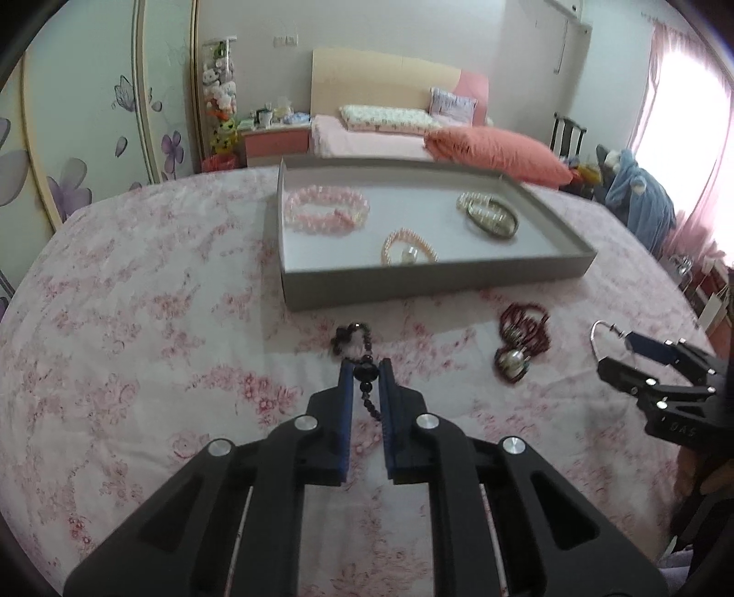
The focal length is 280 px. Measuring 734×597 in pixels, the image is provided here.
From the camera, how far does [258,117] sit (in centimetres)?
155.1

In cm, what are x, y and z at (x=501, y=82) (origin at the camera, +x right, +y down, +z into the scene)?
(123.1, -196.3, 176.3)

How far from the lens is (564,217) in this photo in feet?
1.218

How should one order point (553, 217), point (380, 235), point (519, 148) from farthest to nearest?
point (519, 148)
point (553, 217)
point (380, 235)

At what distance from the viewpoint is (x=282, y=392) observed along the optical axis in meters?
0.145

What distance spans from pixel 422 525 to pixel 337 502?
0.043m

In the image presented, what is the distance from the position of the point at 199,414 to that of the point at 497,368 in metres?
0.184

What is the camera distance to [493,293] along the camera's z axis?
21.8 cm

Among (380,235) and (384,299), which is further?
(380,235)

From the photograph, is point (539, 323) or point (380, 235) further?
point (380, 235)

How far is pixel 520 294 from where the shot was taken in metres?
0.222

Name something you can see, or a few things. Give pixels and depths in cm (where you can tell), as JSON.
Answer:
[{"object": "small pearl bracelet", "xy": [408, 248]}, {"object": "black bead strand", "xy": [362, 363]}, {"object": "grey tray", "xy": [413, 280], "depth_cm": 18.9}, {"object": "pink bead bracelet", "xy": [326, 211]}]

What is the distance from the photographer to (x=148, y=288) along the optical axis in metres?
0.183

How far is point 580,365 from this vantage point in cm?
17.4

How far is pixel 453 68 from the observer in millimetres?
1608

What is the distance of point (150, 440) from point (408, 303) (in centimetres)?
19.3

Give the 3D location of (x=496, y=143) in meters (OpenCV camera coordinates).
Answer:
(0.604, -0.721, 1.062)

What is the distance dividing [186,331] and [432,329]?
0.550 ft
